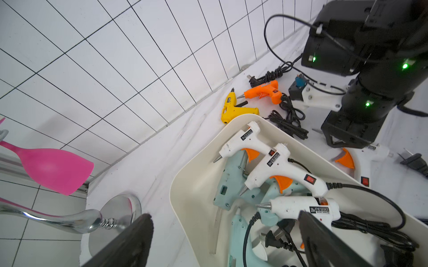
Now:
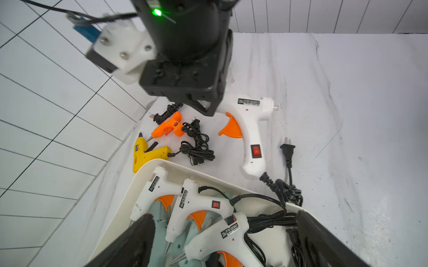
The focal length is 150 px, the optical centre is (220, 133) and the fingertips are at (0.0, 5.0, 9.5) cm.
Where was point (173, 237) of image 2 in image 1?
[252, 186]
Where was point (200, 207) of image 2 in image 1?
[290, 174]
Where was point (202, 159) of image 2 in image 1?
[291, 134]
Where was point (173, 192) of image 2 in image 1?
[260, 149]
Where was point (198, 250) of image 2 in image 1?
[284, 209]
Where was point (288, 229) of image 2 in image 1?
[385, 245]
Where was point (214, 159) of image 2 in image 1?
[305, 139]
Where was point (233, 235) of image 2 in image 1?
[322, 216]
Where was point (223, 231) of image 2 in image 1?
[312, 207]
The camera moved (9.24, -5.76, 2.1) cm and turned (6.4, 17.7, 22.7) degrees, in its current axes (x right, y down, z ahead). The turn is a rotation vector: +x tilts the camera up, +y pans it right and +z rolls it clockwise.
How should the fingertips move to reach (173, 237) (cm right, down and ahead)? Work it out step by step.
Match in image 1: (252, 186)
Lens distortion: small
Without the rotation = (252, 186) rotated by (-6.4, -17.7, -22.7) degrees = (228, 195)
Shift in x = 228 - 173 = 55 px
Pixels from centre = 228 - 220 = 8 px
Depth = (focal length * move right - pixels from centre * move ahead) / shift = (150 * 9.24 - 8 * 2.1) / 55 = (1386 - 16.8) / 55 = 1369.2 / 55 = 24.9 cm
Right of the camera ~ -7.8 cm
Down from the camera ~ 16.3 cm
Offset = (right, down, depth) - fingertips = (-7.8, 16.3, 24.9) - (0.0, 5.0, 9.5) = (-7.8, 11.3, 15.4) cm
Would closing now pinch that exact spot? no
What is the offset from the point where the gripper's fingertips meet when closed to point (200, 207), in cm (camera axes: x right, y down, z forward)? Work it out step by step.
Match in image 1: (290, 174)
Lens distortion: small
Without the rotation = (290, 174) rotated by (-6.4, -17.7, -22.7) degrees = (254, 167)
Shift in x = 254 - 200 = 54 px
Pixels from centre = 254 - 220 = 34 px
Depth = (focal length * move right - pixels from centre * move ahead) / shift = (150 * 9.24 - 34 * 2.1) / 54 = (1386 - 71.4) / 54 = 1314.6 / 54 = 24.3 cm
Right of the camera ~ -3.2 cm
Down from the camera ~ 11.3 cm
Offset = (right, down, depth) - fingertips = (-3.2, 11.3, 24.3) - (0.0, 5.0, 9.5) = (-3.2, 6.3, 14.8) cm
Would closing now pinch that exact spot? no
